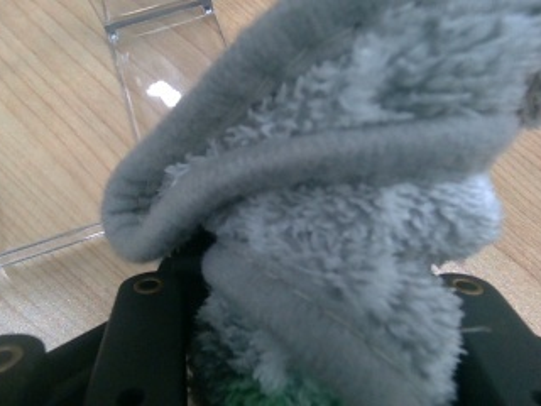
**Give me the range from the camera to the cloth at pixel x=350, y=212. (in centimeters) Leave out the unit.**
6.3

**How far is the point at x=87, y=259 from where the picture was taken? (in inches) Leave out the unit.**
4.6

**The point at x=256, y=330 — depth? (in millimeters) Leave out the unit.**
68

